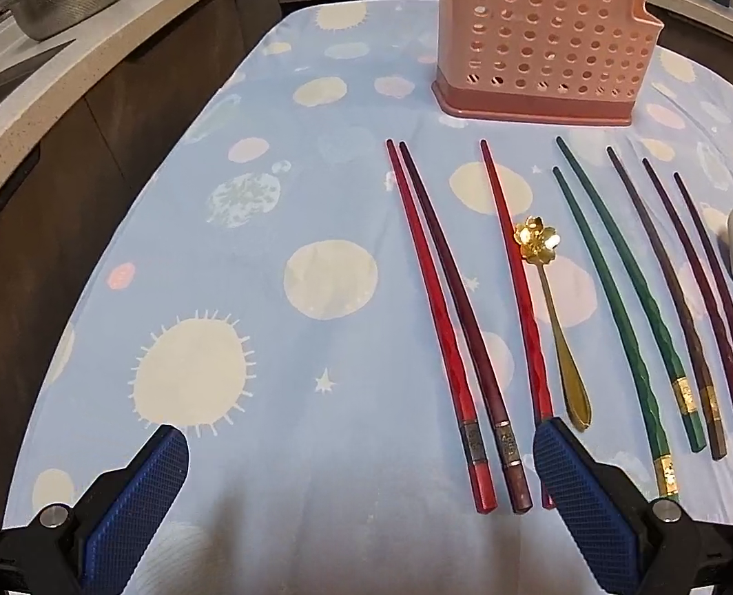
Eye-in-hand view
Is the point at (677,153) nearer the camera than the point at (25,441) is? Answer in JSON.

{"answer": false}

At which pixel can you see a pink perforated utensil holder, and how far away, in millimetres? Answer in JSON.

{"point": [546, 34], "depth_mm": 242}

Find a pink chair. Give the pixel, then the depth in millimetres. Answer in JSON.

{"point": null, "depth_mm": null}

